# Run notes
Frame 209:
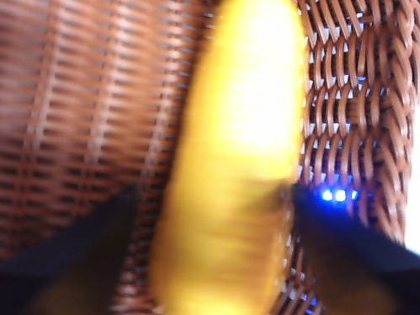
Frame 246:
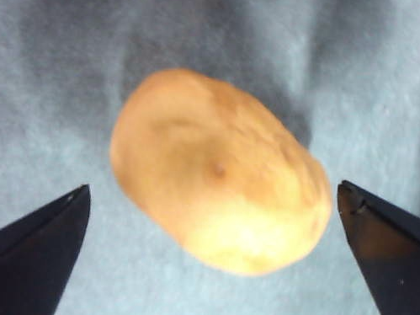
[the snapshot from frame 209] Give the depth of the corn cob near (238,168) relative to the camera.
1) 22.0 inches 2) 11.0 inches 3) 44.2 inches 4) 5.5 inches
4)
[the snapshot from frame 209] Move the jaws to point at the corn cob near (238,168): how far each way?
0.3 inches to the right; 0.2 inches up
